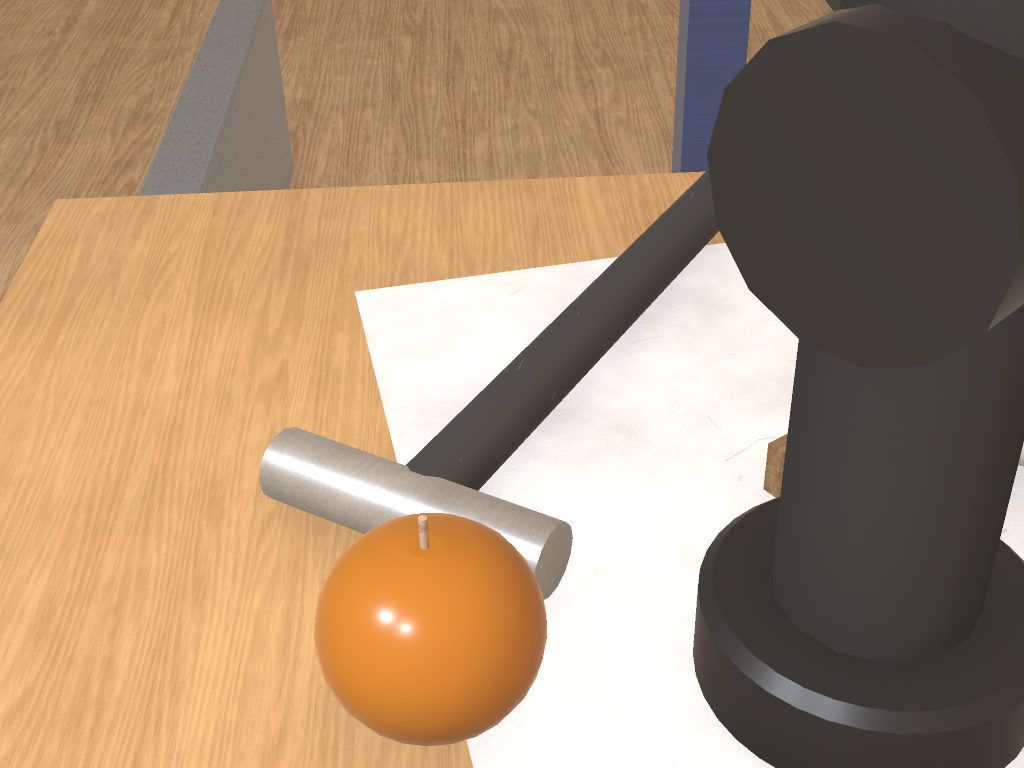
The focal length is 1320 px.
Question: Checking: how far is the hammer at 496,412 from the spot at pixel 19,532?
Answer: A string stretched from the hammer at 496,412 to the spot at pixel 19,532 would measure 6.8 in.

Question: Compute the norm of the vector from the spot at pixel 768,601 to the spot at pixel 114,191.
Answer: The estimated distance from the spot at pixel 114,191 to the spot at pixel 768,601 is 77.5 in.

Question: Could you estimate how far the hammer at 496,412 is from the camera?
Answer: The camera is separated from the hammer at 496,412 by 18.7 in.

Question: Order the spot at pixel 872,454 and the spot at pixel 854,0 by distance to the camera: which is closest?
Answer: The nearer to the camera, of the spot at pixel 872,454 and the spot at pixel 854,0, is the spot at pixel 854,0.

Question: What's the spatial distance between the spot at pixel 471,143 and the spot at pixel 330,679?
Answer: The segment joining the spot at pixel 471,143 and the spot at pixel 330,679 has a length of 78.4 in.

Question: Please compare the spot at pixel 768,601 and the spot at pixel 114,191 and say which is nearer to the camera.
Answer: Of the two, the spot at pixel 768,601 and the spot at pixel 114,191, the one nearest the camera is the spot at pixel 768,601.

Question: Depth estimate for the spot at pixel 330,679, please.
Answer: From the lens, the spot at pixel 330,679 is about 14.3 in away.

